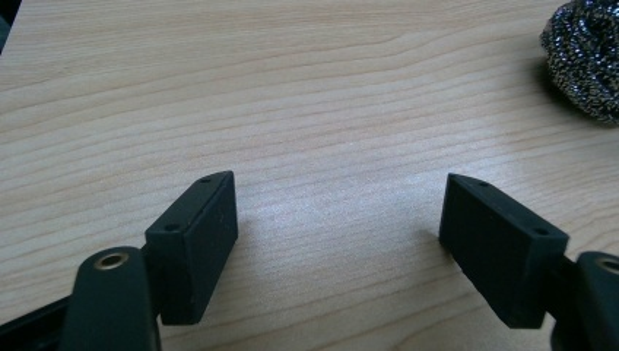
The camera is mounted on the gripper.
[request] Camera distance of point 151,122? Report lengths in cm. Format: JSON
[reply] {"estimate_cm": 13.0}
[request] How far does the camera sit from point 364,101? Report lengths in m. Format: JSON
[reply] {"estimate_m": 0.138}
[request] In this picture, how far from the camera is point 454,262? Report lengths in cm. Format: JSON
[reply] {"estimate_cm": 10.4}
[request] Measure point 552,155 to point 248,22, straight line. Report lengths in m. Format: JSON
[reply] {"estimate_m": 0.151}
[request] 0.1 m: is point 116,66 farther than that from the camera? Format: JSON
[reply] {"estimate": true}
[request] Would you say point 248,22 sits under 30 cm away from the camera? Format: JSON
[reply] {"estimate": true}
